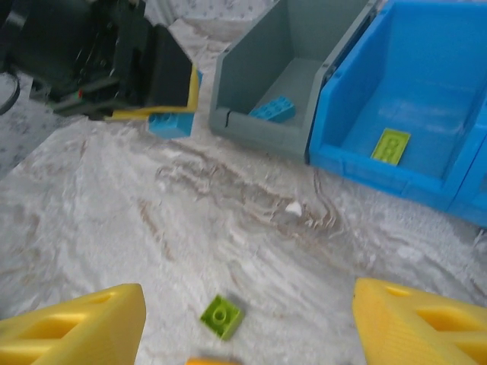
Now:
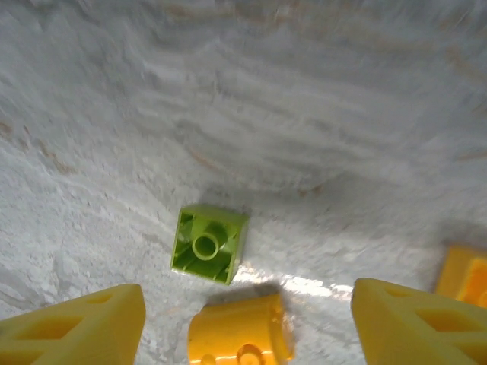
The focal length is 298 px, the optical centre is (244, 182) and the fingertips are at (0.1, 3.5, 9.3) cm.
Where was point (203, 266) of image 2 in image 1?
[213, 325]
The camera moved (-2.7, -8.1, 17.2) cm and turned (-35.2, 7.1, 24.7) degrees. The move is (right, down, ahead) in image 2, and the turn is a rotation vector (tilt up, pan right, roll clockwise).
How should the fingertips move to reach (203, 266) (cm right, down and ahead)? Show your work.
Match in image 1: (213, 325)
Lens distortion: small
With the camera's turn undone = (213, 325) rotated by (35.2, -7.1, -24.7) degrees = (200, 145)
Disparity in y = 145 - 266 = -121 px
Pixels from centre = 145 - 182 = -37 px
Depth = (focal length × move down - pixels from centre × move ahead) / disparity = (298 × (-8.1) - (-37) × 17.2) / (-121) = (-2413.8 - (-636.4)) / (-121) = -1777.4 / (-121) = 14.7 cm
Right of the camera = (x - centre x) × depth / focal length = (203 - 244) × 14.7 / 298 = -2.0 cm
Down from the camera = (y - centre y) × depth / focal length = (266 - 182) × 14.7 / 298 = 4.1 cm
Offset = (right, down, depth) - fingertips = (-2.0, 4.1, 14.7) - (0.1, 3.5, 9.3) = (-2.1, 0.6, 5.4) cm
Between the fingers? no
